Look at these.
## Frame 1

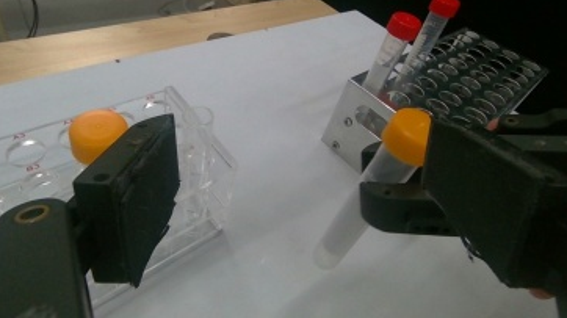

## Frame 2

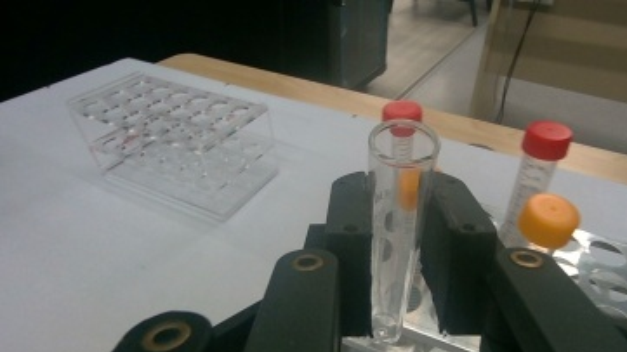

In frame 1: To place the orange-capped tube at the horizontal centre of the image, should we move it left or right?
right
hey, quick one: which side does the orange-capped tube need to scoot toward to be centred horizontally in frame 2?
left
